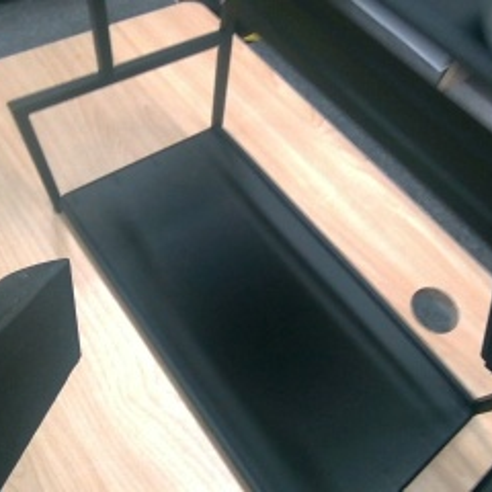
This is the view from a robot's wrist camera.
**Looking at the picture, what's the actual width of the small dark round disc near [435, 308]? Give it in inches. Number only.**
1.8

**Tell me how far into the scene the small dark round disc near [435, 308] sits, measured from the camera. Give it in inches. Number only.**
17.2

